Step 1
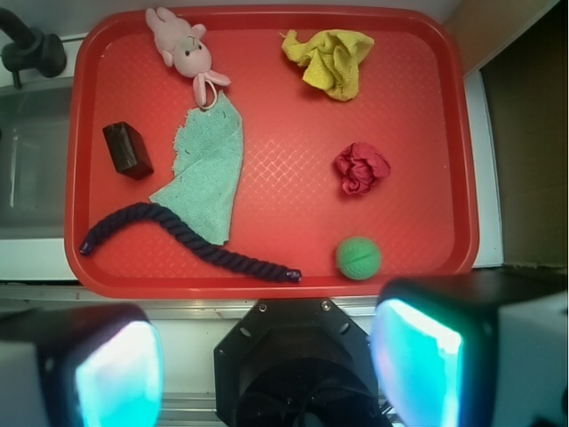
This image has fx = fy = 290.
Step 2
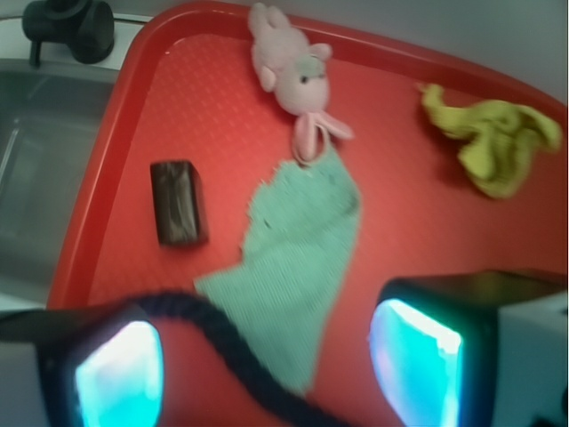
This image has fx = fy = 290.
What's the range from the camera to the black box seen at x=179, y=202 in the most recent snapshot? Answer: about 156 millimetres
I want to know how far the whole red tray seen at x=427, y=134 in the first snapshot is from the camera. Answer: about 295 millimetres
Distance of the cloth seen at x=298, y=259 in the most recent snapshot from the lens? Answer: about 179 millimetres
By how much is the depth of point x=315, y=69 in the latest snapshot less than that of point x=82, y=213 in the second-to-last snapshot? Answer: 101 millimetres
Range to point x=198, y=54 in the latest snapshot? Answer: about 212 millimetres
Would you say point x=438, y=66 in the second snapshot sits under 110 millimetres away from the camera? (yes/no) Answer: no
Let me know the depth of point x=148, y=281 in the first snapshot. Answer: about 276 millimetres
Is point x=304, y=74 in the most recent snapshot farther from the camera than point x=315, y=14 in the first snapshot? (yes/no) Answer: no
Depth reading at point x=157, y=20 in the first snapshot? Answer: about 272 millimetres
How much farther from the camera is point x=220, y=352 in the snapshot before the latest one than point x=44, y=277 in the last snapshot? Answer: 79 millimetres
